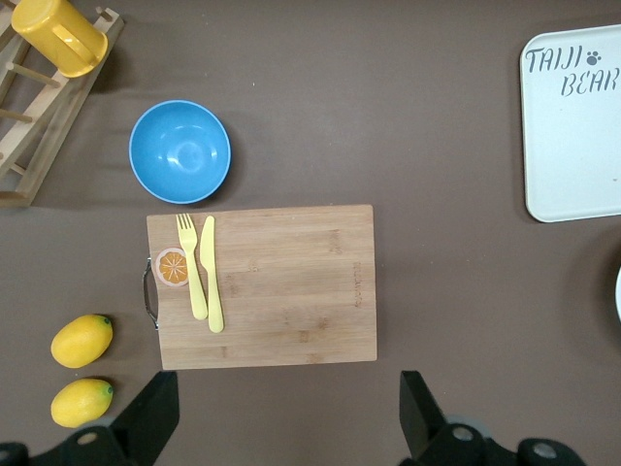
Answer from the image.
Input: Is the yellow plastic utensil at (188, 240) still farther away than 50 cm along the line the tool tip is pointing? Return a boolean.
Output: False
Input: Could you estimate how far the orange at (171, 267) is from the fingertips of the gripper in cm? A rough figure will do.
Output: About 43 cm.
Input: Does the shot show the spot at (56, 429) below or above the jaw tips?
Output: Below.
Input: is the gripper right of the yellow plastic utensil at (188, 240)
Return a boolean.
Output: True
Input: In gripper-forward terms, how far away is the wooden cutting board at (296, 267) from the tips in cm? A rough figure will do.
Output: About 39 cm.
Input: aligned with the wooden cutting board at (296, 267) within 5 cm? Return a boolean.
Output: True
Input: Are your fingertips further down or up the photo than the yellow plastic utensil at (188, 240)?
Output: Down.
